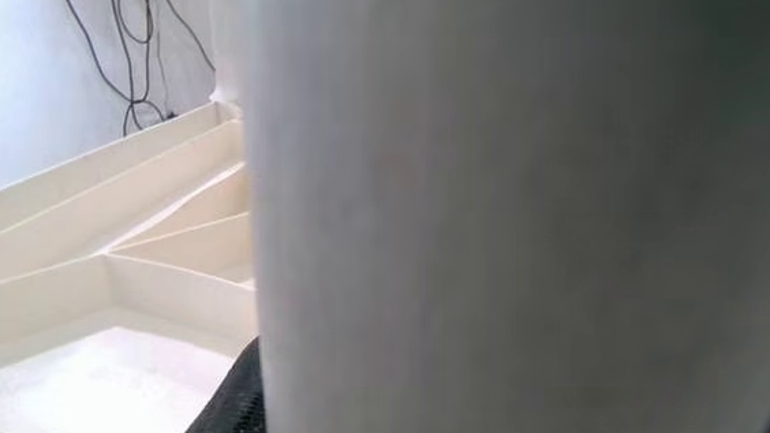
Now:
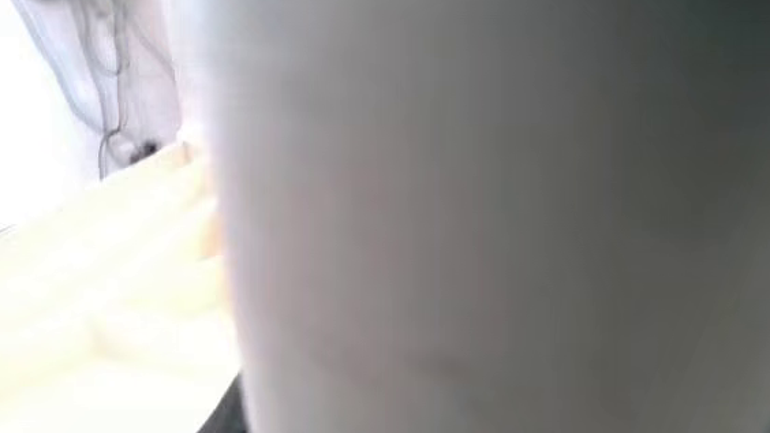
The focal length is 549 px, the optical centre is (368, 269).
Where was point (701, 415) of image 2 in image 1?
out of view
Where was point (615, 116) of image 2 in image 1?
out of view
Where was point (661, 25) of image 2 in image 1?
out of view
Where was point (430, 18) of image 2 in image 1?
out of view
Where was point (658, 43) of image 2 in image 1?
out of view
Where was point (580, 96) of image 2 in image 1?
out of view
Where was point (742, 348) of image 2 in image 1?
out of view
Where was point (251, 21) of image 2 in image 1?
out of view
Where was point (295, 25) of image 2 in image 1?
out of view
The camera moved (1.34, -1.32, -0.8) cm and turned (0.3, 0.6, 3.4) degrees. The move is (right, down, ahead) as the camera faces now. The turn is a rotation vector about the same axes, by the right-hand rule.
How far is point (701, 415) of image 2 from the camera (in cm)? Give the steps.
Same point in image 1: out of view, so can't triangulate
Depth by eye ≈ 5.6 cm
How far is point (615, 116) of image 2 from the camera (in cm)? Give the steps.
Same point in image 1: out of view, so can't triangulate
Depth by eye ≈ 4.3 cm
